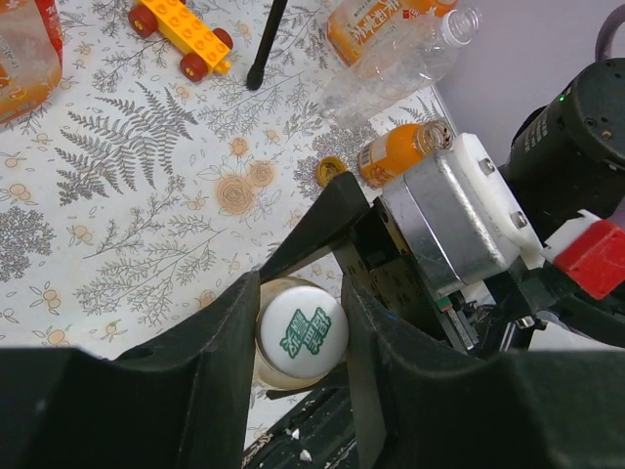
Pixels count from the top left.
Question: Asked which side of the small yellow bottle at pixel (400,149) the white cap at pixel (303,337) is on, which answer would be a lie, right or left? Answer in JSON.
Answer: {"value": "right"}

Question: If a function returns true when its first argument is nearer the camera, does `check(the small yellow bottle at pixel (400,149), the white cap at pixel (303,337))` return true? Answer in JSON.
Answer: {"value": "no"}

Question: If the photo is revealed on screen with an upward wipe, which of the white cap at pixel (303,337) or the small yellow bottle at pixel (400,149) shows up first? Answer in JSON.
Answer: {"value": "the white cap"}

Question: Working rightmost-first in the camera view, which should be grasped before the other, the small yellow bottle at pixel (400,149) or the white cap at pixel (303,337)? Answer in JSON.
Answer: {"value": "the small yellow bottle"}

